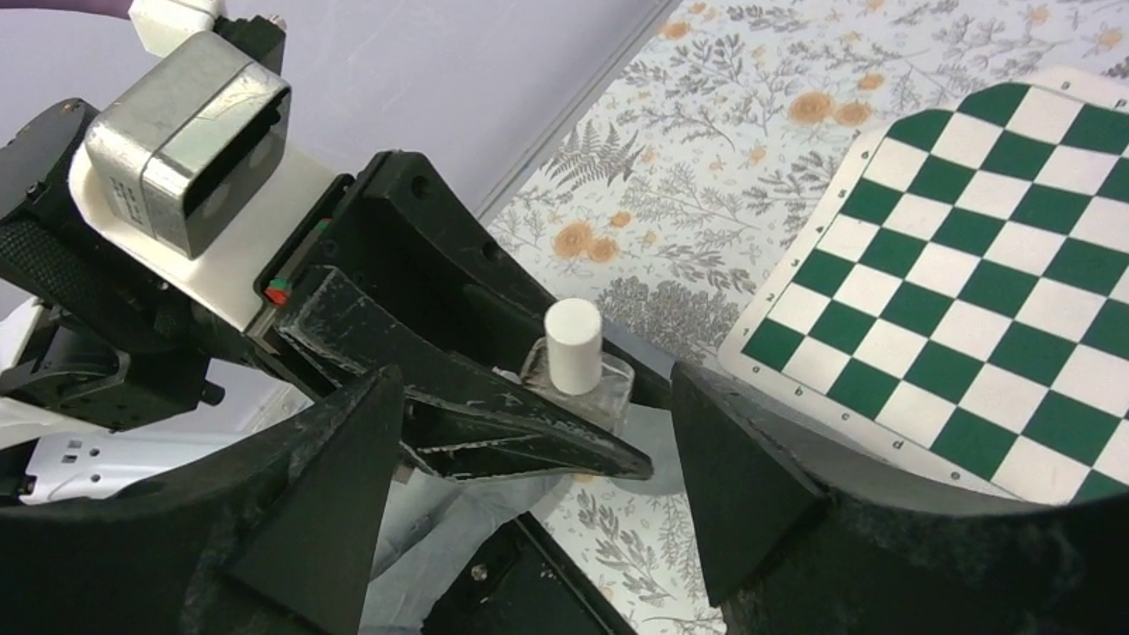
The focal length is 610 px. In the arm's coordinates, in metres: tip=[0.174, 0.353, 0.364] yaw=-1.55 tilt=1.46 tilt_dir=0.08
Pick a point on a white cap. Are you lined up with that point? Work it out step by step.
White cap: at (570, 317)
Where the gripper would land, going straight down: (628, 451)
Gap right in the image ≈ 0.004 m
Gap up in the image ≈ 0.023 m
Image right, in the arm's axes = (cos(yaw), sin(yaw)) = (cos(-1.55), sin(-1.55)) = (0.021, -1.000)
Image up, in the arm's axes = (-sin(yaw), cos(yaw)) = (1.000, 0.021)
Move = gap right × image right + gap up × image up = 0.004 × (0.021, -1.000) + 0.023 × (1.000, 0.021) = (0.023, -0.004) m
Target = tip + move = (0.174, 0.353) + (0.023, -0.004) = (0.197, 0.349) m
Distance to move = √(0.023² + (-0.004)²) = 0.023 m
Lined up (within 0.02 m)? 0.023 ≥ 0.02, so no
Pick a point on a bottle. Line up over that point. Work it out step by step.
Bottle: at (575, 375)
Where the gripper would land, going straight down: (628, 451)
Gap right in the image ≈ -0.003 m
Gap up in the image ≈ 0.014 m
Image right, in the arm's axes = (cos(yaw), sin(yaw)) = (cos(-1.55), sin(-1.55)) = (0.021, -1.000)
Image up, in the arm's axes = (-sin(yaw), cos(yaw)) = (1.000, 0.021)
Move = gap right × image right + gap up × image up = -0.003 × (0.021, -1.000) + 0.014 × (1.000, 0.021) = (0.014, 0.003) m
Target = tip + move = (0.174, 0.353) + (0.014, 0.003) = (0.188, 0.356) m
Distance to move = √(0.014² + 0.003²) = 0.014 m
Lined up to begin with (within 0.02 m)? 0.014 < 0.02, so yes
